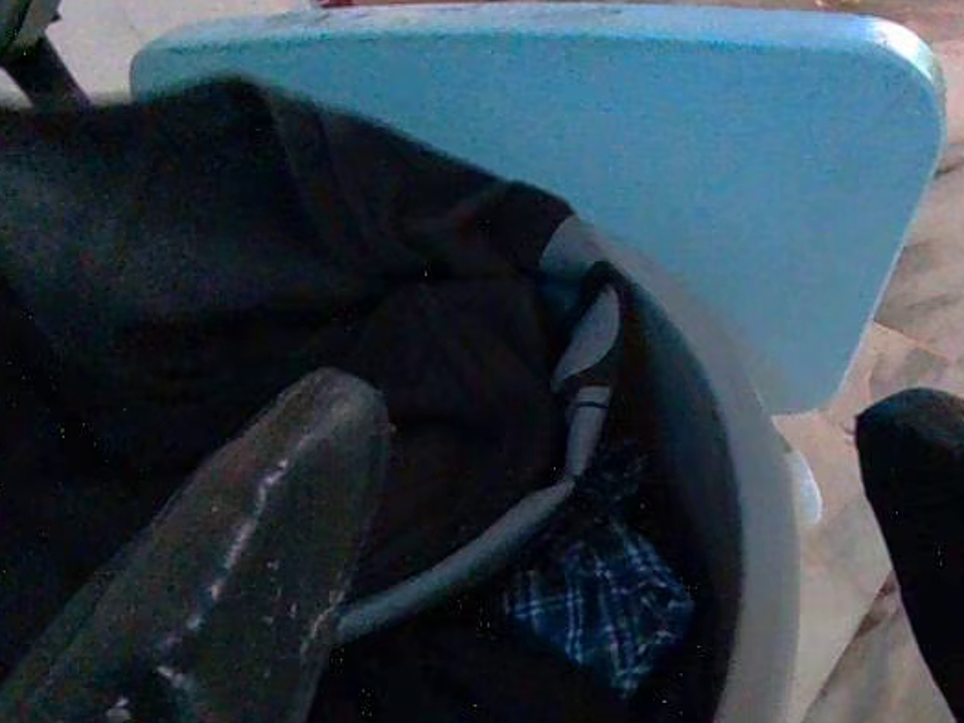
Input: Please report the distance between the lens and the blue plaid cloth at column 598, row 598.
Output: roughly 252 millimeters
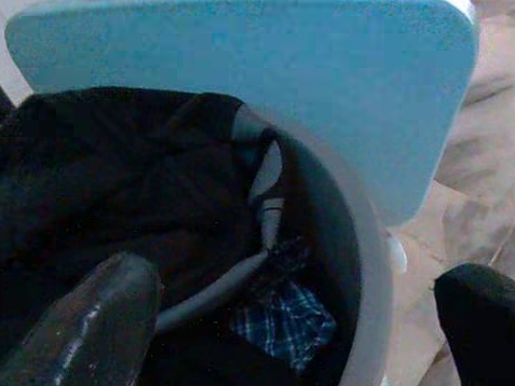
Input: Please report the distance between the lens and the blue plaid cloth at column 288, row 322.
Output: roughly 264 millimeters
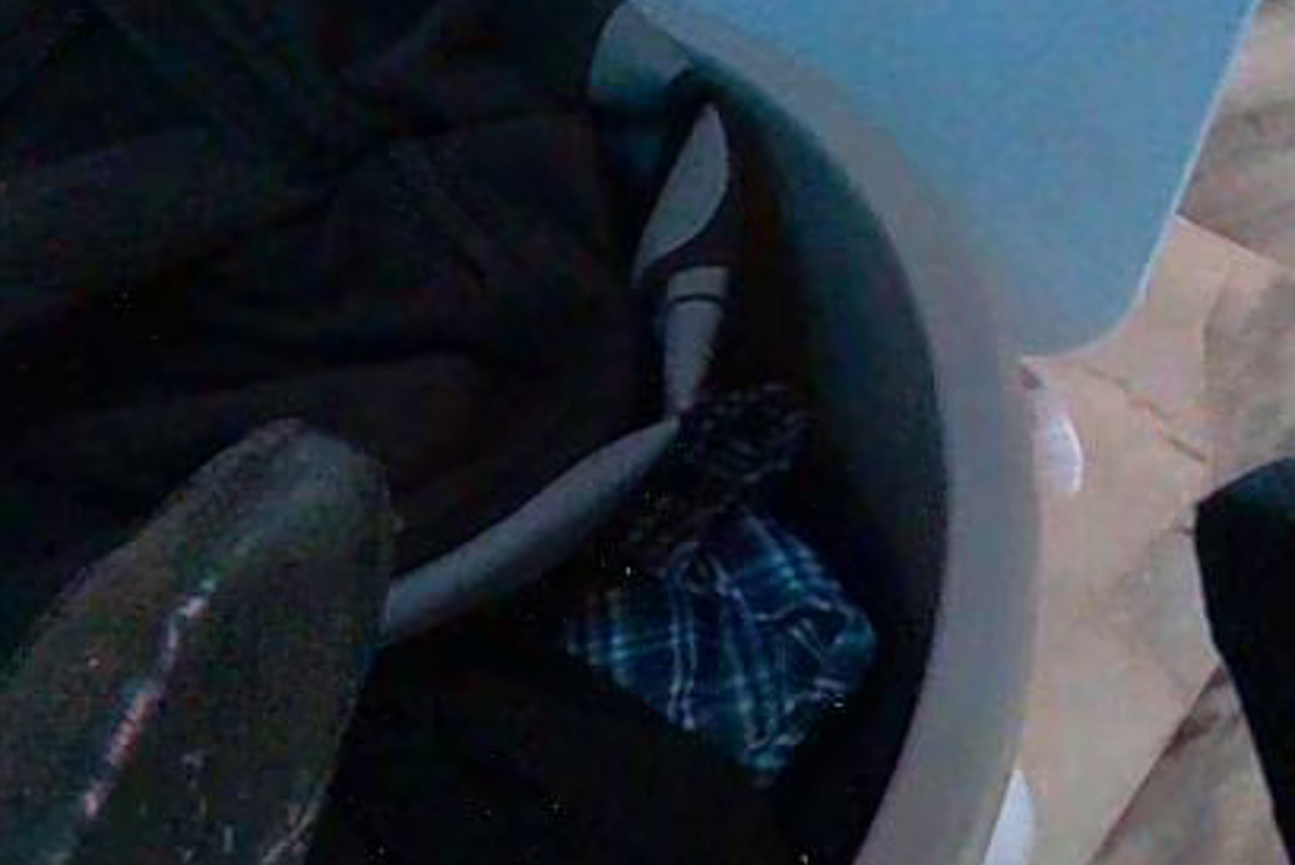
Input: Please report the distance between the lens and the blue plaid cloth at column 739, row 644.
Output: roughly 262 millimeters
